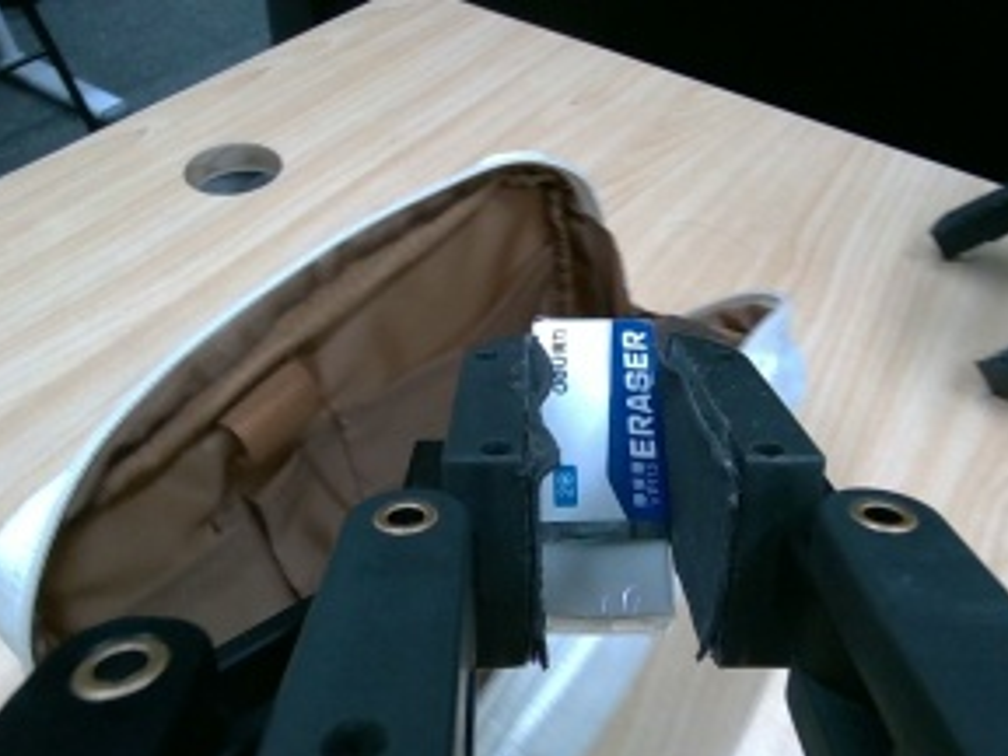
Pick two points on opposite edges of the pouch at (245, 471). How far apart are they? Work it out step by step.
Real size: about 20.8 cm
Opposite edges: (15, 653), (594, 196)
Size in the image = sqrt((594 - 15)^2 + (653 - 196)^2) = 738 px
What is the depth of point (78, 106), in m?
1.46
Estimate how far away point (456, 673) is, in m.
0.06
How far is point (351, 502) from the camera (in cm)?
23.4
